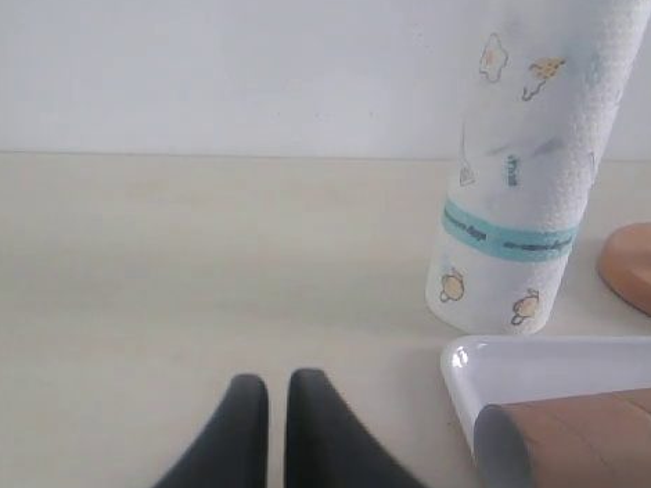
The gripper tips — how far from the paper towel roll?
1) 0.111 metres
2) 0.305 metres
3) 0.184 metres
2)
